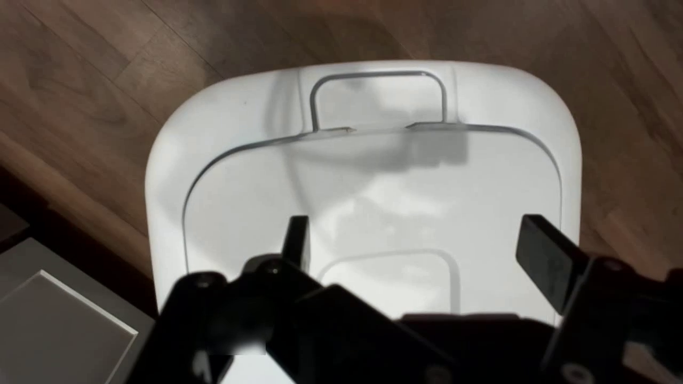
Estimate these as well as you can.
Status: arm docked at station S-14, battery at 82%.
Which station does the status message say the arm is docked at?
Station S-14
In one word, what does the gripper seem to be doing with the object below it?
Reaching
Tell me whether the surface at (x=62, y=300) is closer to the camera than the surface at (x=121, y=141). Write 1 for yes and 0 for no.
1
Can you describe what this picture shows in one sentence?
A dark two-fingered gripper is held above a white, rounded plastic object, possibly a lidded bin, on a wood-look floor.
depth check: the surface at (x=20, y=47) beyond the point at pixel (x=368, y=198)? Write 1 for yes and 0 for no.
1
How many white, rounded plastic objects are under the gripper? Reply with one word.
One
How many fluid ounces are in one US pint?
16 fluid ounces
